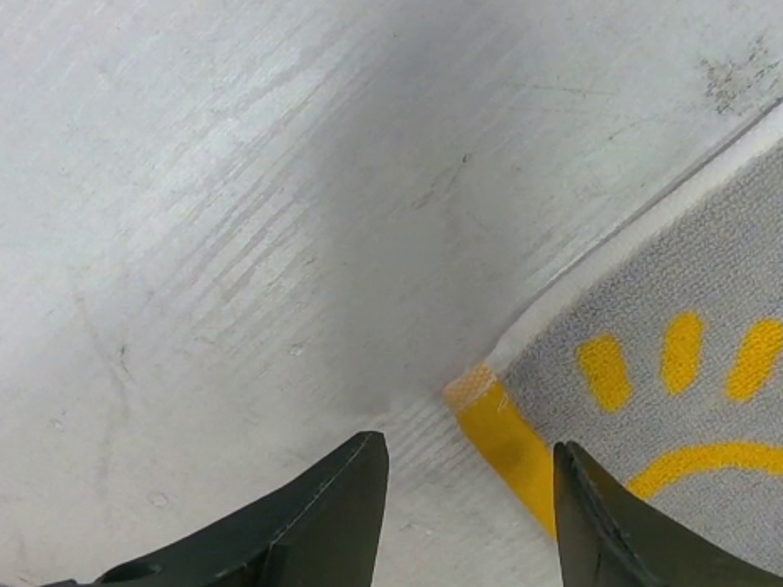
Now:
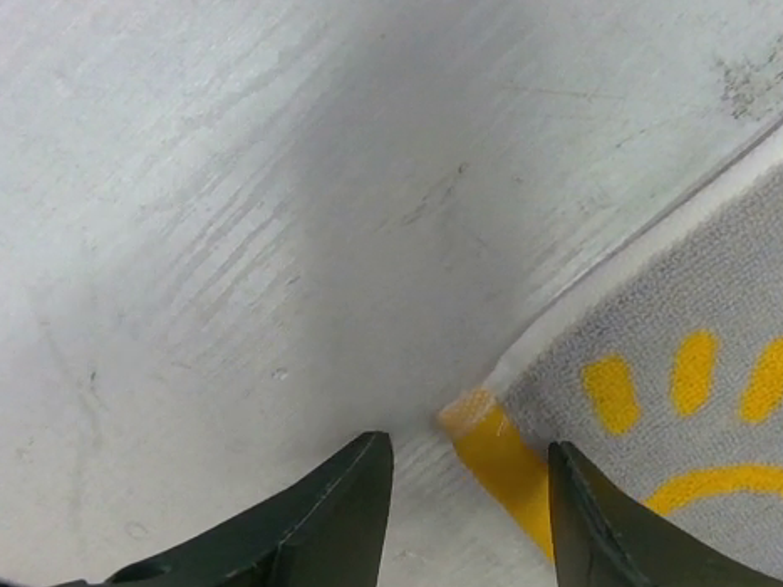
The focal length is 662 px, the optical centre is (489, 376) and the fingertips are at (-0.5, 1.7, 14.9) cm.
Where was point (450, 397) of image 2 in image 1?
[454, 374]
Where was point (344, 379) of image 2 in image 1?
[355, 355]
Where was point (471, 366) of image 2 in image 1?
[474, 344]
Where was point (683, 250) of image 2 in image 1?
[670, 236]
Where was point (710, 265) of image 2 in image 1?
[695, 250]
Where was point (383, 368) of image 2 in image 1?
[391, 345]
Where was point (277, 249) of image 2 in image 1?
[296, 231]
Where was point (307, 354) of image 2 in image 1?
[321, 331]
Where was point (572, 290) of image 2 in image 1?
[568, 273]
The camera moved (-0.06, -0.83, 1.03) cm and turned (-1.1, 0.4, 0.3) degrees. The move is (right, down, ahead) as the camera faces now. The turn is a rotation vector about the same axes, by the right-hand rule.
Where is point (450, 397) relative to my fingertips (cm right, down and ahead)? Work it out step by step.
Match in image 1: (454, 374)
Lens distortion: small
Without the rotation = (454, 374) rotated by (1.1, -0.4, -0.3) degrees = (449, 361)
Parallax in y = 361 − 397 = -36 px
Pixels from centre = 361 − 376 = -15 px
Depth = (focal length × move down − pixels from centre × move ahead) / parallax = (662 × (-0.83) − (-15) × 1.03) / (-36) = (-549.46 − (-15.45)) / (-36) = -534.01 / (-36) = 14.8 cm
Right of the camera = (x − centre x) × depth / focal length = (450 − 489) × 14.8 / 662 = -0.9 cm
Down from the camera = (y − centre y) × depth / focal length = (397 − 376) × 14.8 / 662 = 0.5 cm
From the fingertips = (right, down, depth) − fingertips = (-0.9, 0.5, 14.8) − (-0.5, 1.7, 14.9) = (-0.4, -1.2, -0.1) cm
Is that point where the fingertips would close? maybe
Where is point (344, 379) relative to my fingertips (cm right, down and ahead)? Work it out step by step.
Match in image 1: (355, 355)
Lens distortion: small
Without the rotation = (355, 355) rotated by (1.1, -0.4, -0.3) degrees = (350, 343)
Parallax in y = 343 − 379 = -36 px
Pixels from centre = 343 − 376 = -33 px
Depth = (focal length × move down − pixels from centre × move ahead) / parallax = (662 × (-0.83) − (-33) × 1.03) / (-36) = (-549.46 − (-33.99)) / (-36) = -515.47 / (-36) = 14.3 cm
Right of the camera = (x − centre x) × depth / focal length = (344 − 489) × 14.3 / 662 = -3.1 cm
Down from the camera = (y − centre y) × depth / focal length = (379 − 376) × 14.3 / 662 = 0.1 cm
From the fingertips = (right, down, depth) − fingertips = (-3.1, 0.1, 14.3) − (-0.5, 1.7, 14.9) = (-2.6, -1.6, -0.6) cm
Is that point where the fingertips would close? maybe
